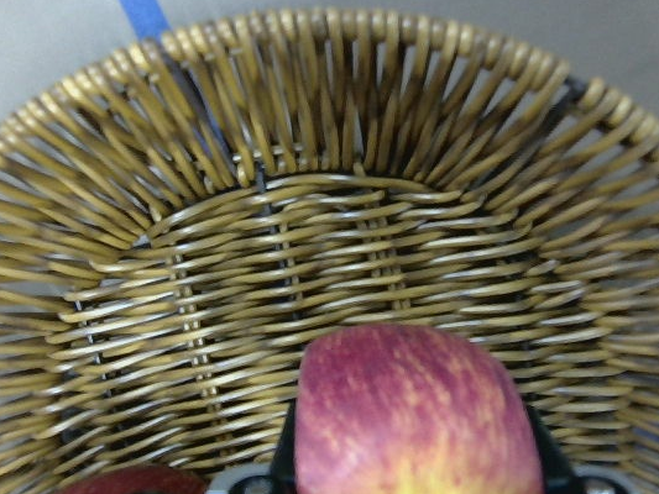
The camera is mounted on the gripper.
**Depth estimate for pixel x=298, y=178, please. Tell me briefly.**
Pixel x=298, y=178 sits about 17.6 cm away.

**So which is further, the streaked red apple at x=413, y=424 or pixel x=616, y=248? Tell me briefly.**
It's pixel x=616, y=248.

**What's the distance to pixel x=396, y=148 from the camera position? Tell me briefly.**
17.2 cm, roughly.

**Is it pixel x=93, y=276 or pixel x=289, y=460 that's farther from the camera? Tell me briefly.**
Pixel x=93, y=276.

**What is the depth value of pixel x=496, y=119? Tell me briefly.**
Close to 15.4 cm.

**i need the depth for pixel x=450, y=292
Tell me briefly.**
18.1 cm or so.

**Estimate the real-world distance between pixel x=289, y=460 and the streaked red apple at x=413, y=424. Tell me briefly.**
They're about 3.1 cm apart.

